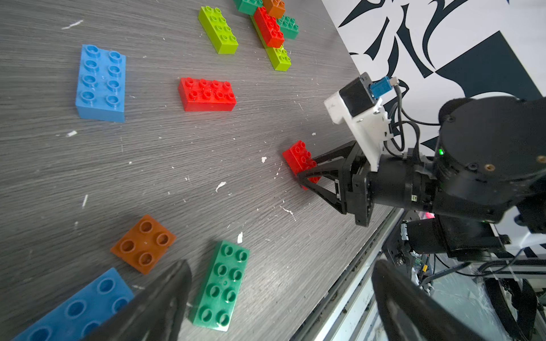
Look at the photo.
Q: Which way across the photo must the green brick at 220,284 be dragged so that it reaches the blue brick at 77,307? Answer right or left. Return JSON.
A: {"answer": "left"}
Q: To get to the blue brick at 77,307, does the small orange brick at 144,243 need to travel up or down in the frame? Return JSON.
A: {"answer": "down"}
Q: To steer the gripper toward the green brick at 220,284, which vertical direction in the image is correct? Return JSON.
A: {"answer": "down"}
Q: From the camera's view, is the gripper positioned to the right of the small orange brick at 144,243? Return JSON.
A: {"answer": true}
